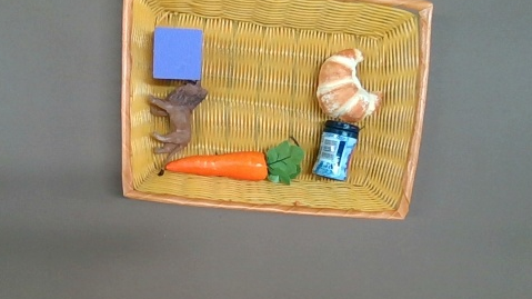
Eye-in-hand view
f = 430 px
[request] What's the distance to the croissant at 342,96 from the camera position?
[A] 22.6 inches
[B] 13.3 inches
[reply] [A]
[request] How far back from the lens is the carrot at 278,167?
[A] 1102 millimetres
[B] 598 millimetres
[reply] [B]
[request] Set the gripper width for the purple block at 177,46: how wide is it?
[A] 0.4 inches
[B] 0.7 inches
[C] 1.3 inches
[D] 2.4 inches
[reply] [D]
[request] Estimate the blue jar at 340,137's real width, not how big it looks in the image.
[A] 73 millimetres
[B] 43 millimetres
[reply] [B]
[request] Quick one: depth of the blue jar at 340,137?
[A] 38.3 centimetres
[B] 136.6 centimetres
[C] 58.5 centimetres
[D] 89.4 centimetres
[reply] [C]
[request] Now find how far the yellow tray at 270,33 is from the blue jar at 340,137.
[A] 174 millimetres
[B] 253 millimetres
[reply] [A]
